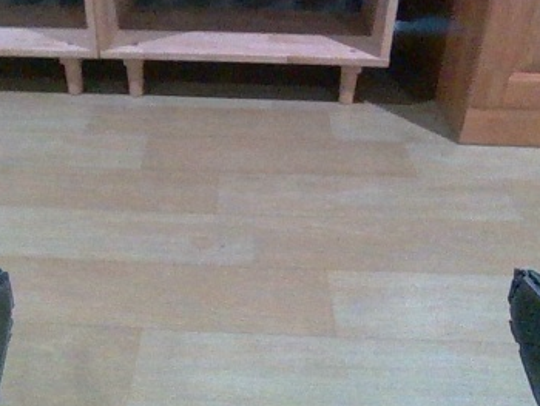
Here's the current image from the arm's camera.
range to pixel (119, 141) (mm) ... 1137
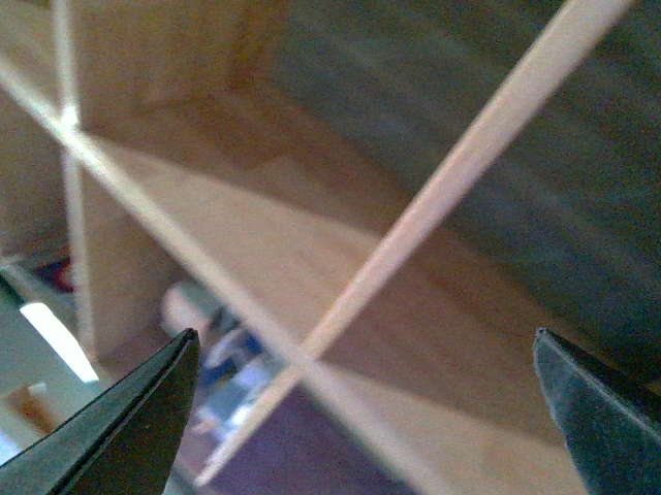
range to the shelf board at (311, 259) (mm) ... 427
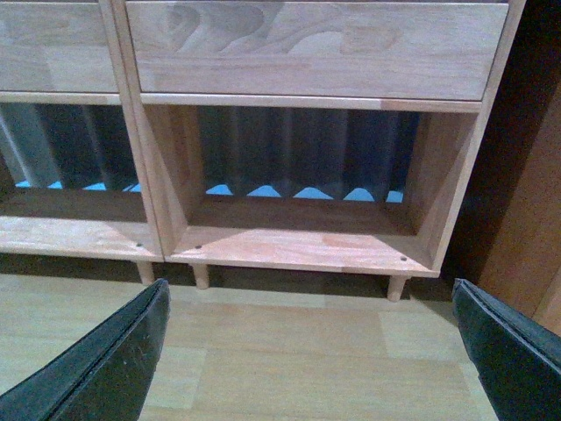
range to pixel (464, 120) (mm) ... 584
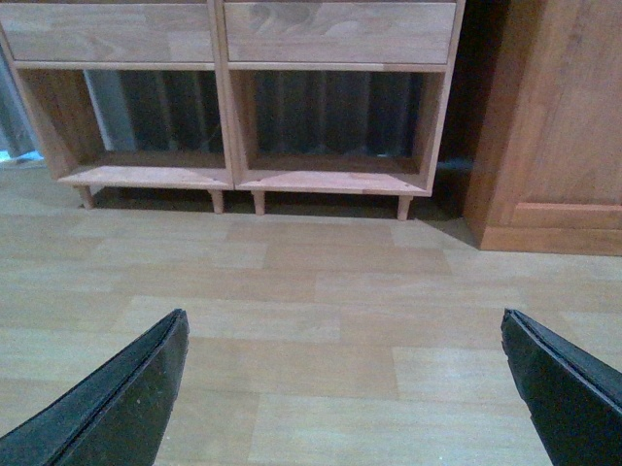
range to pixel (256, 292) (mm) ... 915
